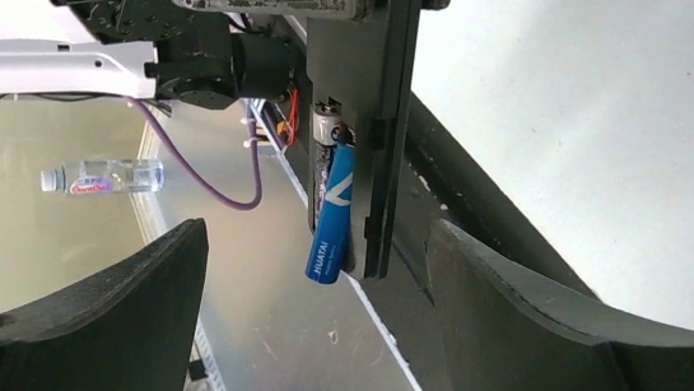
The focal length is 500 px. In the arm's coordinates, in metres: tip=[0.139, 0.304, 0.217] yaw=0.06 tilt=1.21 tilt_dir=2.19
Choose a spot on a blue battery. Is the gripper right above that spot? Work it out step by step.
Blue battery: at (331, 210)
Where the gripper would land: (316, 224)
Error right in the image ≈ 0.007 m
Error up in the image ≈ 0.005 m
Image right, in the arm's axes = (cos(yaw), sin(yaw)) = (cos(0.06), sin(0.06)) = (0.998, 0.060)
Image up, in the arm's axes = (-sin(yaw), cos(yaw)) = (-0.060, 0.998)
Move = error right * image right + error up * image up = 0.007 * (0.998, 0.060) + 0.005 * (-0.060, 0.998) = (0.007, 0.005) m
New position = tip + move = (0.139, 0.304) + (0.007, 0.005) = (0.146, 0.309) m
Distance to move = sqrt(0.007^2 + 0.005^2) = 0.009 m
Lined up (within 0.02 m)? 0.009 < 0.02, so yes
